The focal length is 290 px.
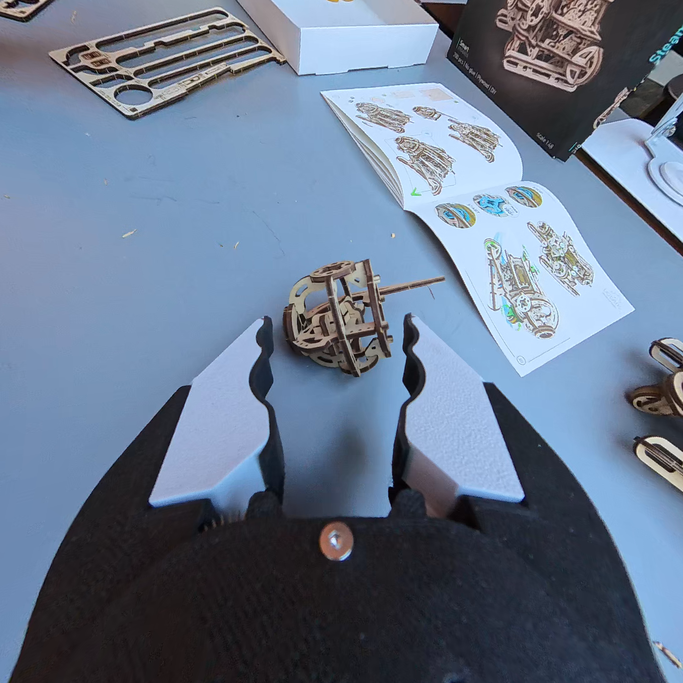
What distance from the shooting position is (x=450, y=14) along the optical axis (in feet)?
1.337

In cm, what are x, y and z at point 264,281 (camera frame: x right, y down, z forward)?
(-4.8, -3.7, 17.8)

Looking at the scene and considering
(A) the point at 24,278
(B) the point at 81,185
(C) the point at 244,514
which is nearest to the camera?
(C) the point at 244,514

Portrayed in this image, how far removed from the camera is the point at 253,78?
258 mm

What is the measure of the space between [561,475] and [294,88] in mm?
344

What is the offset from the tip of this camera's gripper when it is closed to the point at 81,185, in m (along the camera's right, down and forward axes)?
(-0.161, -0.084, 0.026)

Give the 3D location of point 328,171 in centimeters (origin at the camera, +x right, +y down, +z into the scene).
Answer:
(-1.0, -13.6, 22.9)

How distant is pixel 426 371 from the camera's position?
9.5cm

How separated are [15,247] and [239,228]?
118mm

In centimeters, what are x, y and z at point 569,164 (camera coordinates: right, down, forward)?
(24.3, -18.9, 30.6)

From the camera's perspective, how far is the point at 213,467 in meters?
0.066

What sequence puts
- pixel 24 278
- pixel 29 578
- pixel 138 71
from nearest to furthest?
pixel 29 578, pixel 24 278, pixel 138 71

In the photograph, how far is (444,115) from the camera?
0.898 feet

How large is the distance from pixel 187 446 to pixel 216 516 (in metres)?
0.019

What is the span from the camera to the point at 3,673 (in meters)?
0.097

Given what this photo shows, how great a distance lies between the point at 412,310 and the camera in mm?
191

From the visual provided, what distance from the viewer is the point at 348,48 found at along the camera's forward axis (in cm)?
27.4

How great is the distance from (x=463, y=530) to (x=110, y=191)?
0.249m

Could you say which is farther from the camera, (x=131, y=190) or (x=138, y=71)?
(x=138, y=71)

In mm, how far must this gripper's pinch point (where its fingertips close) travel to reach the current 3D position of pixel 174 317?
91

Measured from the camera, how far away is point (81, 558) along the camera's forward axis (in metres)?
0.052

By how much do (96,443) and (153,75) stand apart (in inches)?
11.27

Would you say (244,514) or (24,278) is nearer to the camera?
(244,514)

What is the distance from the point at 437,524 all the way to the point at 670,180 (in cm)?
47.7

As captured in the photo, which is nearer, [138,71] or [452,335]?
[452,335]

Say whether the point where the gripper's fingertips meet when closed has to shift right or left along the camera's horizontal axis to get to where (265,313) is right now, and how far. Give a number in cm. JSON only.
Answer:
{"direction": "left", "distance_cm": 4.3}

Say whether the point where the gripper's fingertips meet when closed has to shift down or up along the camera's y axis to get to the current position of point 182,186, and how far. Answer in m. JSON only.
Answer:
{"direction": "up", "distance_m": 0.092}
